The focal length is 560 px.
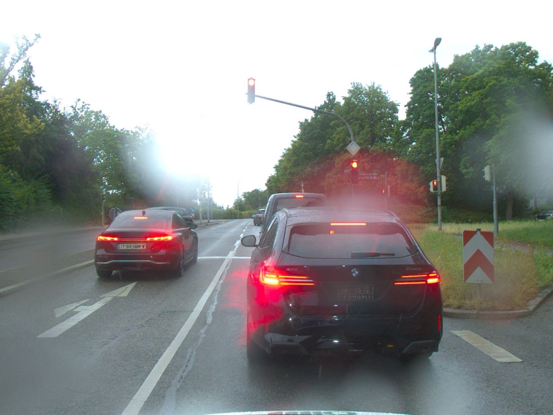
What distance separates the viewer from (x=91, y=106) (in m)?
74.5

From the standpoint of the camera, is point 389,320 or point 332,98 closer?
point 389,320

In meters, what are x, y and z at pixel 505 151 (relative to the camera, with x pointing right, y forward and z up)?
(8.43, 20.44, 1.96)

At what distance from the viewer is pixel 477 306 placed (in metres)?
4.79

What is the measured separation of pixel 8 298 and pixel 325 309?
272 inches

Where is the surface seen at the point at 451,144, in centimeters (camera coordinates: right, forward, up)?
(1441, 4583, 499)

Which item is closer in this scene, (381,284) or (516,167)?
(381,284)

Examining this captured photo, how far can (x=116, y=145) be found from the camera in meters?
72.0

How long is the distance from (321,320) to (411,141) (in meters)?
52.0

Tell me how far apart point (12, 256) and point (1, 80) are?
12.4m

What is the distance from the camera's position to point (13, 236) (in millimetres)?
30446

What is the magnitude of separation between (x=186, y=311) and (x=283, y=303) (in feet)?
13.1

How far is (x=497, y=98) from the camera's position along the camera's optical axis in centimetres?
4598

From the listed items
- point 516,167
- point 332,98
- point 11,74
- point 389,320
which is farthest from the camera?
point 332,98

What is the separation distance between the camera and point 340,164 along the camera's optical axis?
60063mm

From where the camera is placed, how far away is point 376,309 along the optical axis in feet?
15.7

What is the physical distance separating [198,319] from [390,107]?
186 feet

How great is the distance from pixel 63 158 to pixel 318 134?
34005 mm

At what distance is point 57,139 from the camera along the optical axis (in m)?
38.2

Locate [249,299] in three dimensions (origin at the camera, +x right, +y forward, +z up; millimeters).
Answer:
(-229, 4776, -748)

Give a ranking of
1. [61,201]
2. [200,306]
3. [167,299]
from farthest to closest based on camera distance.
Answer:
[61,201] > [167,299] > [200,306]

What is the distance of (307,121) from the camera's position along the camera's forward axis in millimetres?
69876

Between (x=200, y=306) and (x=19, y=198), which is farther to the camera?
(x=19, y=198)
